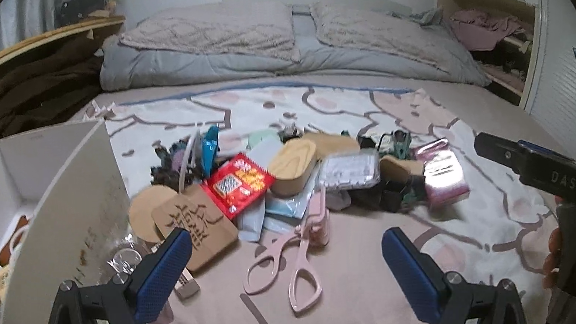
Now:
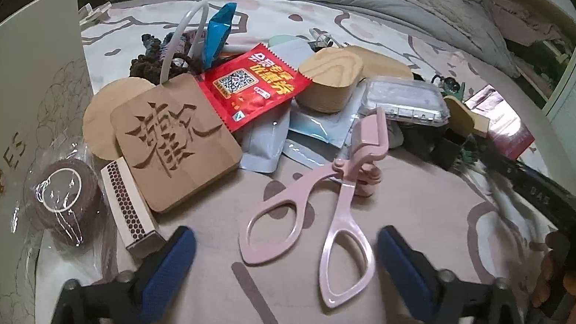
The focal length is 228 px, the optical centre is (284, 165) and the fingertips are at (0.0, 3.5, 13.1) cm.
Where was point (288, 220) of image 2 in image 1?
[270, 267]
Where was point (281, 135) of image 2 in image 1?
[261, 216]
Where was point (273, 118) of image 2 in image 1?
[255, 206]
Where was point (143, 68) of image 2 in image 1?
[164, 178]
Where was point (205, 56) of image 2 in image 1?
[205, 167]
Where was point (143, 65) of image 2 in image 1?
[163, 177]
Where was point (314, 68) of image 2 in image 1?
[278, 165]
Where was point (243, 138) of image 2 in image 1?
[237, 221]
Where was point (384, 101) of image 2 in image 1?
[332, 175]
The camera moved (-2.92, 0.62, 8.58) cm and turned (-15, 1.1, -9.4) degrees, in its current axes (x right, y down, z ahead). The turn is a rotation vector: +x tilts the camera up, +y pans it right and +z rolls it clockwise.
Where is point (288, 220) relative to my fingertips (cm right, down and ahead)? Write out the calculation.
Match in image 1: (270, 267)
Lens distortion: too large to triangulate
Depth by eye ≈ 12.1 cm
Right of the camera = (x - centre x) × depth / focal length = (288 - 284) × 12.1 / 228 = 0.2 cm
Down from the camera = (y - centre y) × depth / focal length = (220 - 165) × 12.1 / 228 = 2.9 cm
From the fingertips = (right, down, depth) - fingertips = (0.2, 2.9, 12.1) - (0.0, 3.5, 13.1) = (0.2, -0.6, -1.0) cm
Between the fingers? yes
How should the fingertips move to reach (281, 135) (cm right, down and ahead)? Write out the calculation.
Match in image 1: (261, 216)
Lens distortion: small
With the camera's turn undone = (261, 216) rotated by (15, -1.1, 9.4) degrees = (254, 151)
Parallax in x = 254 - 281 = -27 px
Pixels from centre = 254 - 284 = -30 px
Depth = (focal length × move right - pixels from centre × move ahead) / parallax = (228 × (-2.92) - (-30) × 8.58) / (-27) = (-665.76 - (-257.4)) / (-27) = -408.36 / (-27) = 15.1 cm
Right of the camera = (x - centre x) × depth / focal length = (281 - 284) × 15.1 / 228 = -0.2 cm
Down from the camera = (y - centre y) × depth / focal length = (135 - 165) × 15.1 / 228 = -2.0 cm
From the fingertips = (right, down, depth) - fingertips = (-0.2, -2.0, 15.1) - (0.0, 3.5, 13.1) = (-0.2, -5.5, 2.0) cm
Between the fingers? no
